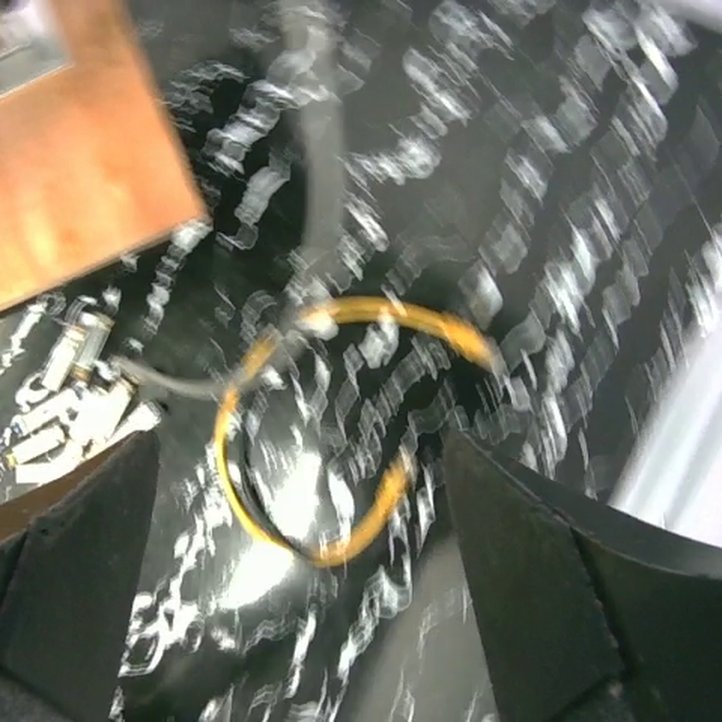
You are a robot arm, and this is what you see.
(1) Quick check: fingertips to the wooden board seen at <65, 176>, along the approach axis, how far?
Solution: 0.351 m
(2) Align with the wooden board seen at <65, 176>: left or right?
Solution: Left
